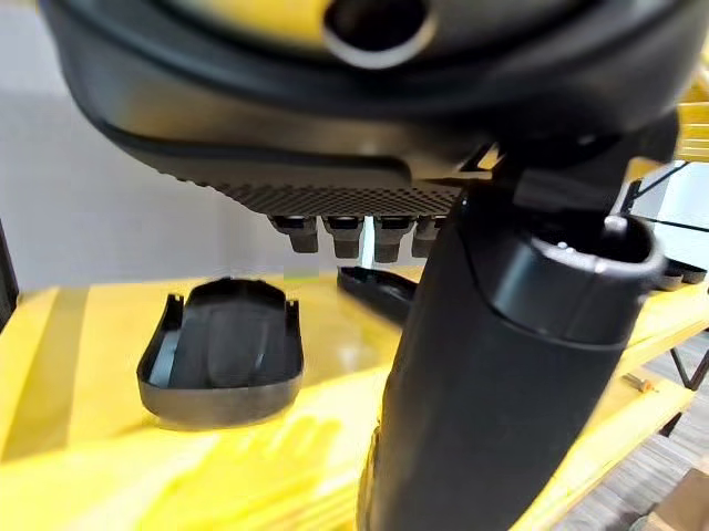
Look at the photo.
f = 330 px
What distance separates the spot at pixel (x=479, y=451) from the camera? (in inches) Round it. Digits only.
3
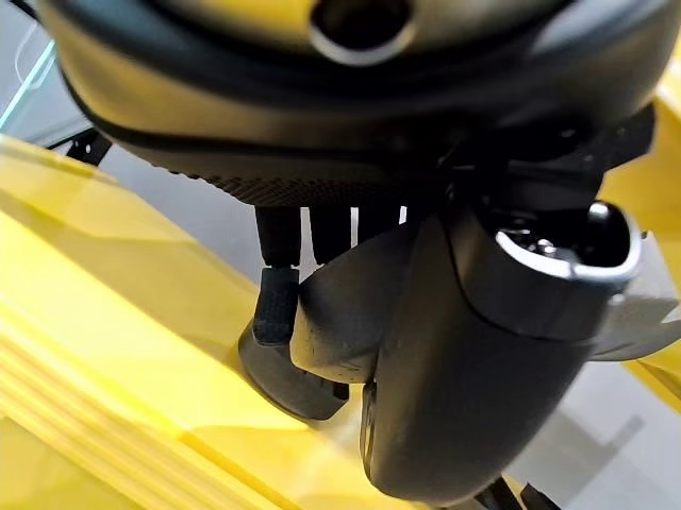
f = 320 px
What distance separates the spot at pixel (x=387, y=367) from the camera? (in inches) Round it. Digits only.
3
